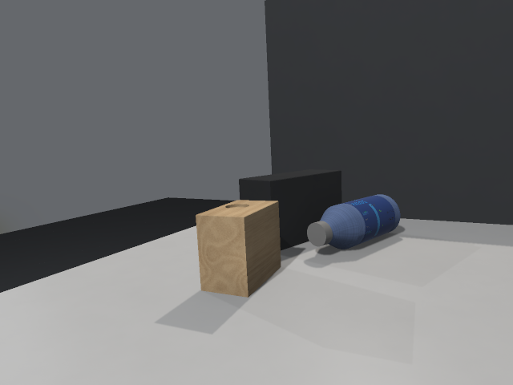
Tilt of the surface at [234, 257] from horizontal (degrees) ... 90
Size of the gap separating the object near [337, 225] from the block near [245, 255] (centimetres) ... 5.2
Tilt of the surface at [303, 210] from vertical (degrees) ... 0
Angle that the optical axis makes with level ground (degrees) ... 8
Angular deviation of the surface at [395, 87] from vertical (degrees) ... 0
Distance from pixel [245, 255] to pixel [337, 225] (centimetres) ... 15.9
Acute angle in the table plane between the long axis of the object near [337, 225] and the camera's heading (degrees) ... 48
